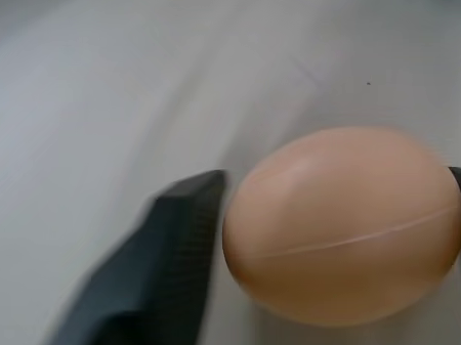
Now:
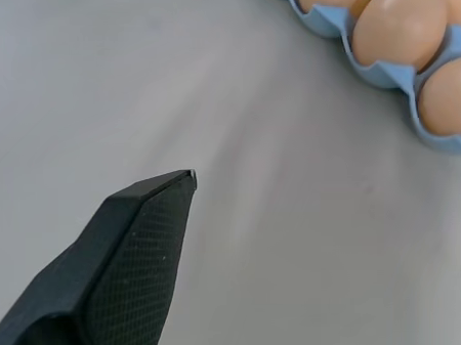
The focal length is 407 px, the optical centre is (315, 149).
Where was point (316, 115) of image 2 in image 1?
out of view
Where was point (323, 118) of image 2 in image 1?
out of view
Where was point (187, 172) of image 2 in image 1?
on the gripper
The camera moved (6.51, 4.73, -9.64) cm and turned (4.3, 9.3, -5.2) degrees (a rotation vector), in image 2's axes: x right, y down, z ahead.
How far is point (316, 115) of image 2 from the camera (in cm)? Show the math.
Match in image 1: out of view, so can't triangulate
Depth ≈ 19.0 cm
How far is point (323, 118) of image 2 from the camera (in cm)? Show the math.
Match in image 1: out of view, so can't triangulate
Depth ≈ 19.0 cm
